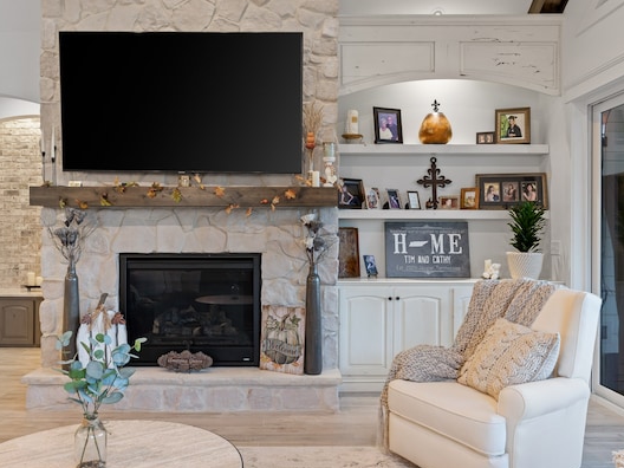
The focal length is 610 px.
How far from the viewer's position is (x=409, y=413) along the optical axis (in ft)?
9.96

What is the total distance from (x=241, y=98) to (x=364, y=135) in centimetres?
125

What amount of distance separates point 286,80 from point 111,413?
8.46 ft

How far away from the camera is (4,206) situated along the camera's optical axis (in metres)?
6.61

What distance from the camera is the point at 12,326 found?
612 centimetres

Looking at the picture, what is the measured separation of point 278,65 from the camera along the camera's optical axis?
4.27 metres

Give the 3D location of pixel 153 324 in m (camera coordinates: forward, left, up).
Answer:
(4.43, 1.17, -0.67)

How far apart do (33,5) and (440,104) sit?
3.50 m

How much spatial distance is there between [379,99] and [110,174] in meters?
2.28

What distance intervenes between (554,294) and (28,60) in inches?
181

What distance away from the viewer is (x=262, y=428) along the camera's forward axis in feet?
12.4

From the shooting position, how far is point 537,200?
496 cm

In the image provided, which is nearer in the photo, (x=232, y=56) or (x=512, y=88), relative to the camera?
(x=232, y=56)

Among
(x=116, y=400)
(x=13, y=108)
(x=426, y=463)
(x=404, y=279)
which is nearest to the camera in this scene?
(x=116, y=400)

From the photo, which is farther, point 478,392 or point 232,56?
point 232,56

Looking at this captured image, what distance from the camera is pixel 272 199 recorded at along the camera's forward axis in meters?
4.21

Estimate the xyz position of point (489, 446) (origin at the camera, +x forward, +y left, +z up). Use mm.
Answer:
(2632, -766, -915)

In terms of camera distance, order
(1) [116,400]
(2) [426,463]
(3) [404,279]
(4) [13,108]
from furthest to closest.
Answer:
(4) [13,108] > (3) [404,279] > (2) [426,463] > (1) [116,400]

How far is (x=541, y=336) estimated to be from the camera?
9.45 ft

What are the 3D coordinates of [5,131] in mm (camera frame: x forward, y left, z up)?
(6626, 3405, 1135)

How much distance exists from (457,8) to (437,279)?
220 centimetres

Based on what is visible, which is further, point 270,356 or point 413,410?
point 270,356

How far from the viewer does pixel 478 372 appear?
305 centimetres
